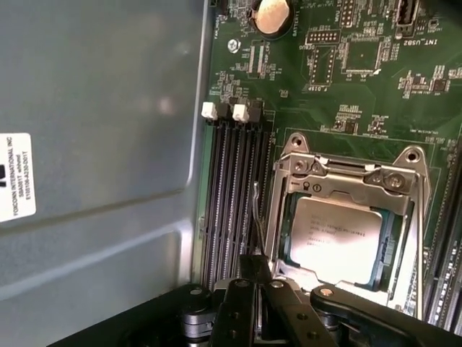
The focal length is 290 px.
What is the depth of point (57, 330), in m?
0.126
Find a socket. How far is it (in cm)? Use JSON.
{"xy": [345, 217], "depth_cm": 14.3}
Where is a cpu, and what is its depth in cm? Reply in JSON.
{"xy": [336, 243], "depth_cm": 14.6}
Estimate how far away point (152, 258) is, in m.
0.174
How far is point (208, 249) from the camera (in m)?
0.192
